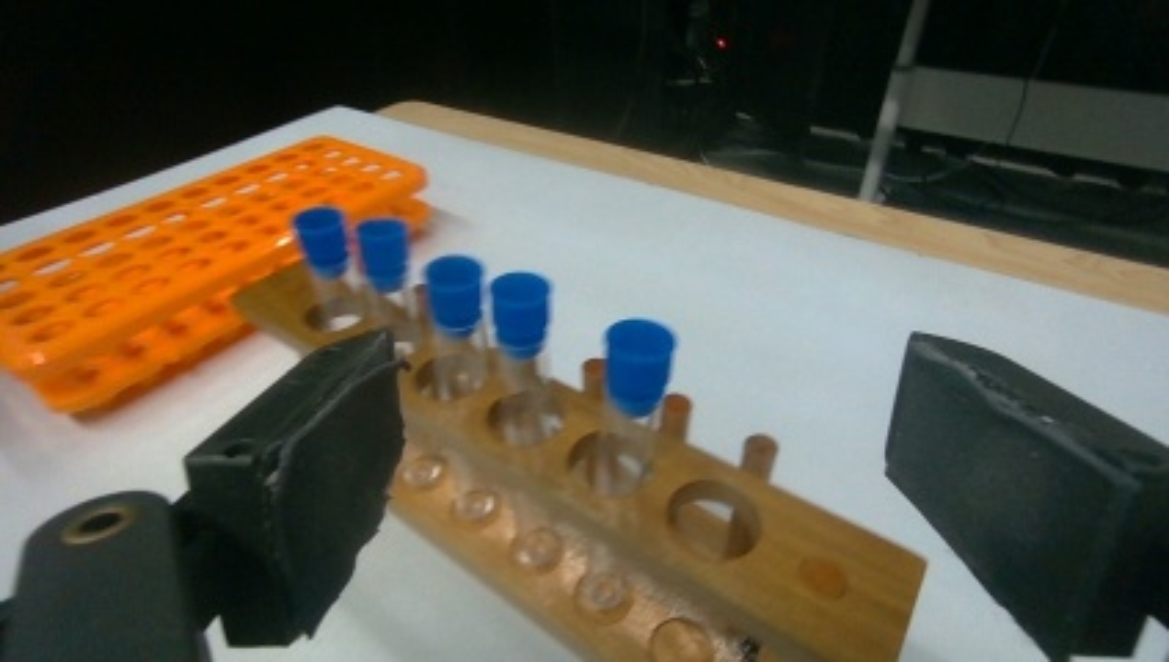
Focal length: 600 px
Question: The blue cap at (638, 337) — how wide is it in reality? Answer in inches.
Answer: 0.5 in

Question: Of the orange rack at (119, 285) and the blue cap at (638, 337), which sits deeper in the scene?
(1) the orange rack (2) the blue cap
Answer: (1)

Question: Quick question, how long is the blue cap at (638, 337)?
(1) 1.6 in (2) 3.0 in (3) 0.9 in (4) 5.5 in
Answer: (3)

